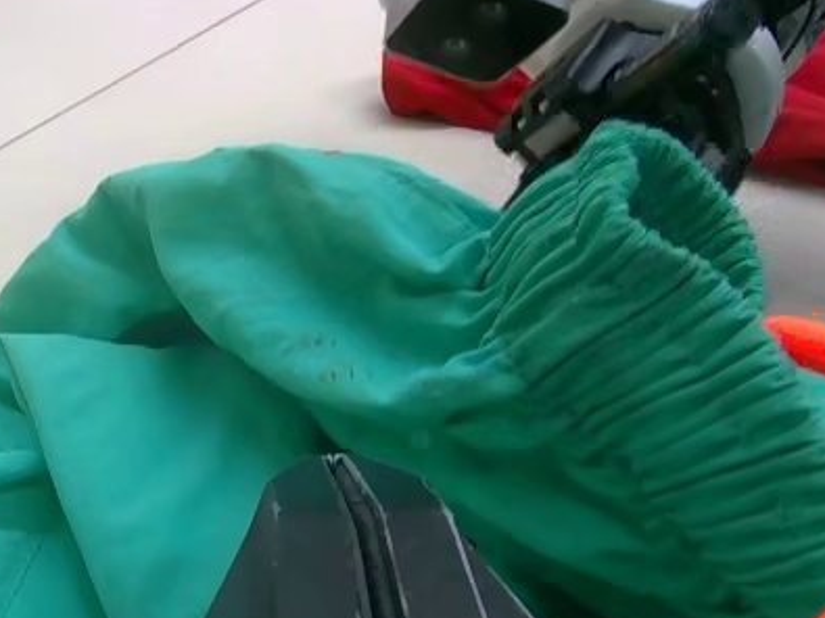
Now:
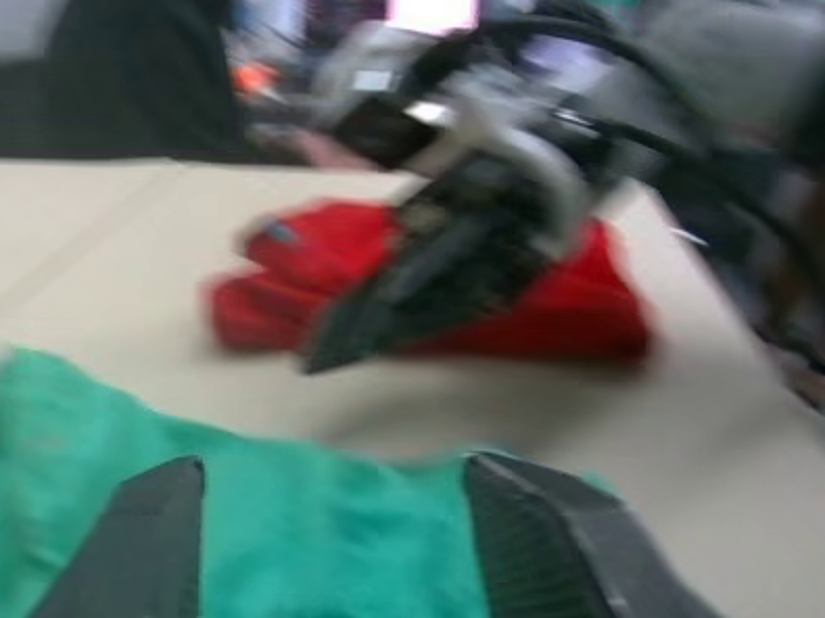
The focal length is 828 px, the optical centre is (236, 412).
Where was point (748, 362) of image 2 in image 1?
out of view
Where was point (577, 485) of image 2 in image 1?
on the gripper
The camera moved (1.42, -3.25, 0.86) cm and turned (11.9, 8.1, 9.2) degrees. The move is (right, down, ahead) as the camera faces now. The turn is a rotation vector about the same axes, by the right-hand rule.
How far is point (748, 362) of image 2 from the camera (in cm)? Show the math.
In image 1: out of view, so can't triangulate
Depth ≈ 40.6 cm
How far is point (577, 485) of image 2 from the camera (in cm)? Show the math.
In image 1: it moves with the camera, so can't triangulate
Depth ≈ 8.4 cm
